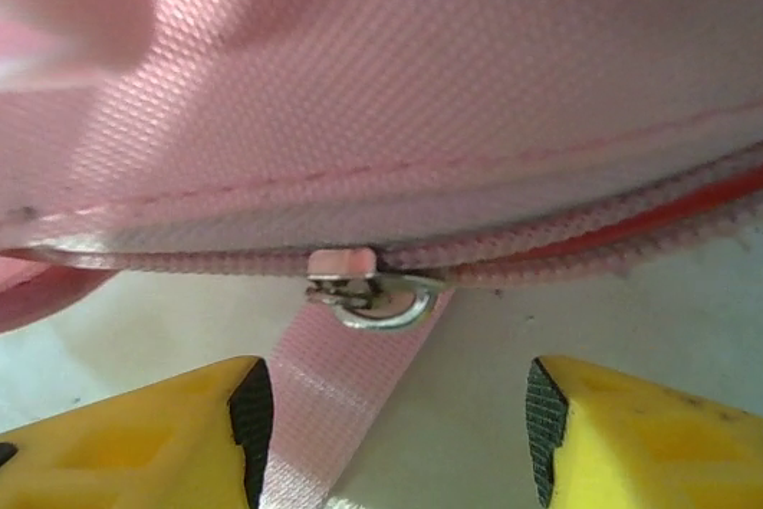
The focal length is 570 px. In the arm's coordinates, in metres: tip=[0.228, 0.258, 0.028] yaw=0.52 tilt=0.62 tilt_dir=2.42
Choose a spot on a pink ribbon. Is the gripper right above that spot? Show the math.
Pink ribbon: pixel (318, 397)
Where the gripper would land: (422, 361)
Offset right in the picture: about -0.021 m
Offset up in the picture: about -0.007 m
Picture right, in the arm's axes = (cos(yaw), sin(yaw)) = (cos(0.52), sin(0.52)) = (0.868, 0.497)
Picture up, in the arm's axes = (-sin(yaw), cos(yaw)) = (-0.497, 0.868)
Move = offset right * picture right + offset up * picture up = -0.021 * (0.868, 0.497) + (-0.007) * (-0.497, 0.868) = (-0.015, -0.017) m
Target = tip + move = (0.228, 0.258) + (-0.015, -0.017) = (0.213, 0.241) m
Length of the move = sqrt((-0.015)^2 + (-0.017)^2) = 0.023 m
Lined up (within 0.02 m)? 0.023 >= 0.02, so no
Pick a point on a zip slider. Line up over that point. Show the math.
Zip slider: pixel (342, 271)
Where the gripper would land: (422, 361)
Offset right in the picture: about -0.007 m
Offset up in the picture: about 0.019 m
Picture right, in the arm's axes = (cos(yaw), sin(yaw)) = (cos(0.52), sin(0.52)) = (0.868, 0.497)
Picture up, in the arm's axes = (-sin(yaw), cos(yaw)) = (-0.497, 0.868)
Move = offset right * picture right + offset up * picture up = -0.007 * (0.868, 0.497) + 0.019 * (-0.497, 0.868) = (-0.016, 0.013) m
Target = tip + move = (0.228, 0.258) + (-0.016, 0.013) = (0.212, 0.271) m
Length of the move = sqrt((-0.016)^2 + 0.013^2) = 0.021 m
Lined up before moving (within 0.02 m)? 0.021 >= 0.02, so no
